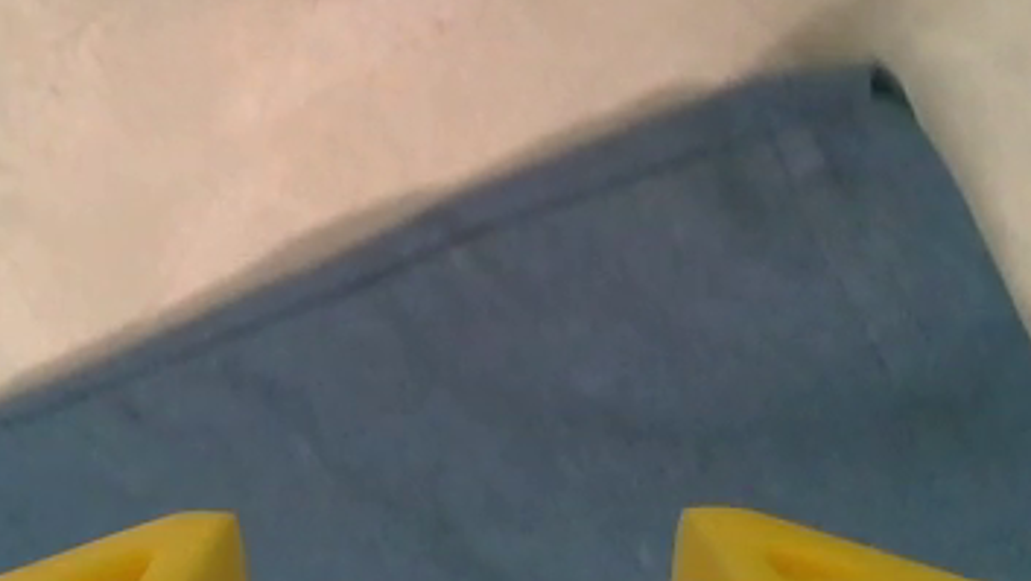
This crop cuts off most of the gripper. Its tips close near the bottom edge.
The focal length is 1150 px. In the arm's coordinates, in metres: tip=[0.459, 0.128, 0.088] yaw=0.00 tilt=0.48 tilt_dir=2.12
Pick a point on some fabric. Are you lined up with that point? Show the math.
Fabric: at (737, 302)
Going straight down, the gripper lands at: (584, 357)
Offset right in the picture ≈ 0.021 m
Offset up in the picture ≈ 0.009 m
Picture right, in the arm's axes = (cos(yaw), sin(yaw)) = (cos(0.00), sin(0.00)) = (1.000, 0.000)
Picture up, in the arm's axes = (-sin(yaw), cos(yaw)) = (0.000, 1.000)
Move = offset right × picture right + offset up × picture up = 0.021 × (1.000, 0.000) + 0.009 × (0.000, 1.000) = (0.021, 0.009) m
Target = tip + move = (0.459, 0.128) + (0.021, 0.009) = (0.480, 0.137) m
Distance to move = √(0.021² + 0.009²) = 0.023 m
Lined up (within 0.02 m)? 0.023 ≥ 0.02, so no
